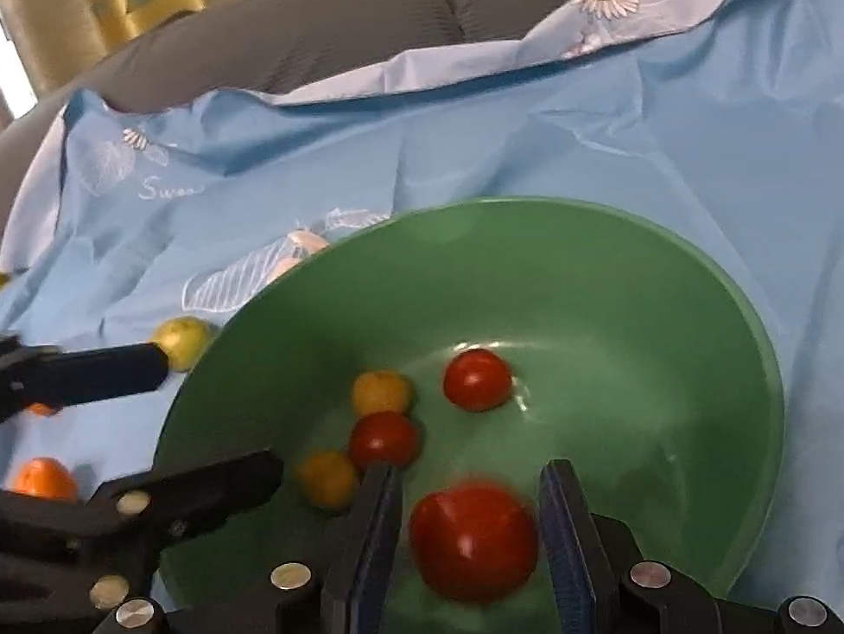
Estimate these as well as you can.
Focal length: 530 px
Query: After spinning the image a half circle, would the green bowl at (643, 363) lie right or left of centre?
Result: left
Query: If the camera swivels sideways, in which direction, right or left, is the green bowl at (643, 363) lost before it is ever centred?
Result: left
